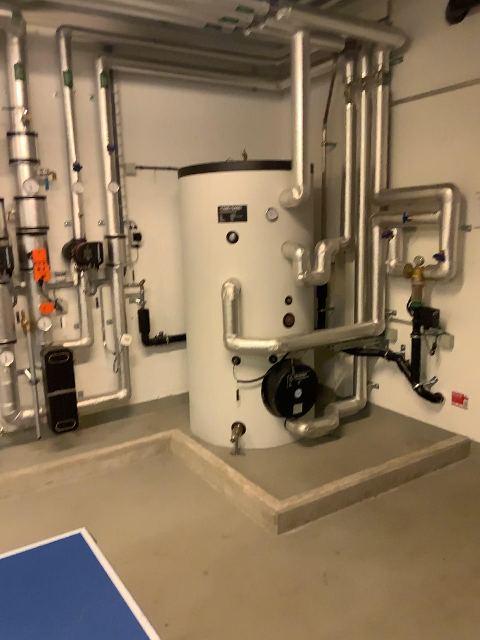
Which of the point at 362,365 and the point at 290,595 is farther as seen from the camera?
the point at 362,365

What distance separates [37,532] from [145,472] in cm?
78

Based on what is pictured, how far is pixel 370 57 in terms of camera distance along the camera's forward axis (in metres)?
3.66

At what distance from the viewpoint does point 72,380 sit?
3.77 m

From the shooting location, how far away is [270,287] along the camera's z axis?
3584 mm

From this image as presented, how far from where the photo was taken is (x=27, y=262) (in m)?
3.79

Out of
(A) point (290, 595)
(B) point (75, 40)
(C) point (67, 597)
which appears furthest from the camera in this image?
(B) point (75, 40)

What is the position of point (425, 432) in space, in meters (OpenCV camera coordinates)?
(1.33, 0.86, 3.81)

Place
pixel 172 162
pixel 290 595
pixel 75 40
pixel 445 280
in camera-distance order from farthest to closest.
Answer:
pixel 172 162
pixel 75 40
pixel 445 280
pixel 290 595

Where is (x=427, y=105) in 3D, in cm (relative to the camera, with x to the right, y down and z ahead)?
(124, -137, 349)

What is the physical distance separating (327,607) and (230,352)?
1.78 metres

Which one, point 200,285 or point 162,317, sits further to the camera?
point 162,317

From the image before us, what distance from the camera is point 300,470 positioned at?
338cm

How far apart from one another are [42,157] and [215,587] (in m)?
3.02

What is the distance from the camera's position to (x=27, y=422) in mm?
3963

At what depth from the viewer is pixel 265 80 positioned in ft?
15.5

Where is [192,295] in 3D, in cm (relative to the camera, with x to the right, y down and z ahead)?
(-33, -13, 379)

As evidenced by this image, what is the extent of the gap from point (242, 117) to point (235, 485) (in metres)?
3.11

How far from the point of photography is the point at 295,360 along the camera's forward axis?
387 cm

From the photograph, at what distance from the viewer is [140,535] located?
9.00ft

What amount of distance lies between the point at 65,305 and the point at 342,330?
207 centimetres

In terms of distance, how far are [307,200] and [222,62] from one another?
1338 millimetres

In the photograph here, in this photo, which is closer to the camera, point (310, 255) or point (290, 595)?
point (290, 595)
